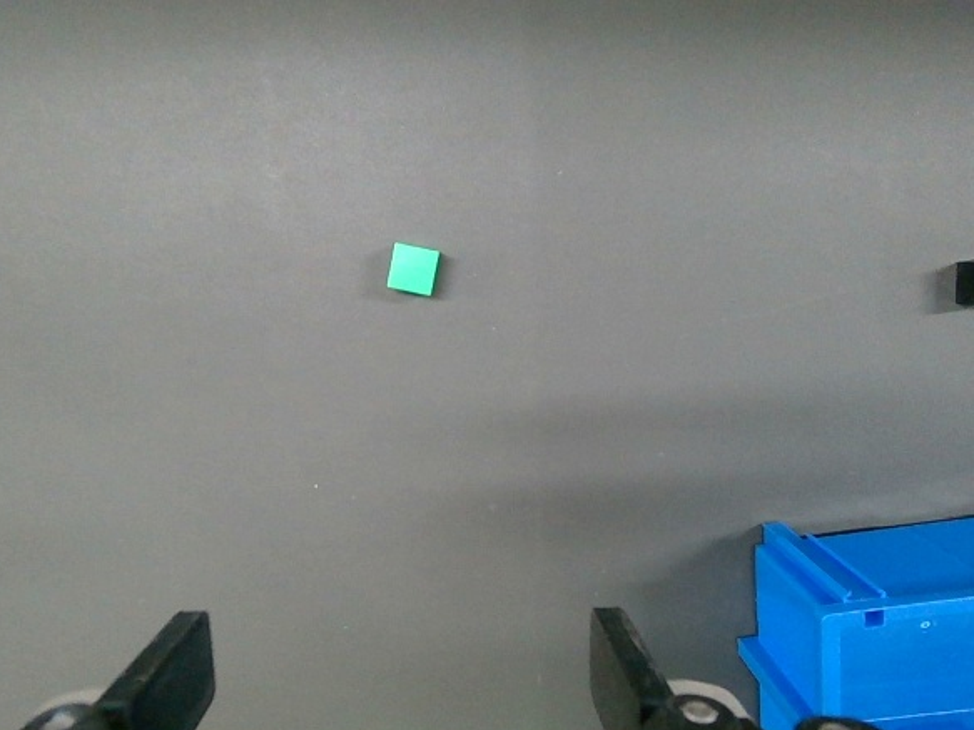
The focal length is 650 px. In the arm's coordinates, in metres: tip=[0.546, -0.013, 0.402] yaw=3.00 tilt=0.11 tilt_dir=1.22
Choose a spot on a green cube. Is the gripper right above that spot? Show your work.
Green cube: pixel (415, 266)
Where the gripper would land: (443, 388)
Error right in the image ≈ -0.020 m
Error up in the image ≈ 0.103 m
Image right, in the arm's axes = (cos(yaw), sin(yaw)) = (cos(3.00), sin(3.00)) = (-0.990, 0.141)
Image up, in the arm's axes = (-sin(yaw), cos(yaw)) = (-0.141, -0.990)
Move = error right × image right + error up × image up = -0.020 × (-0.990, 0.141) + 0.103 × (-0.141, -0.990) = (0.005, -0.105) m
New position = tip + move = (0.546, -0.013) + (0.005, -0.105) = (0.551, -0.118) m
Length of the move = √(0.005² + (-0.105)²) = 0.105 m
Lined up (within 0.02 m)? 0.105 ≥ 0.02, so no
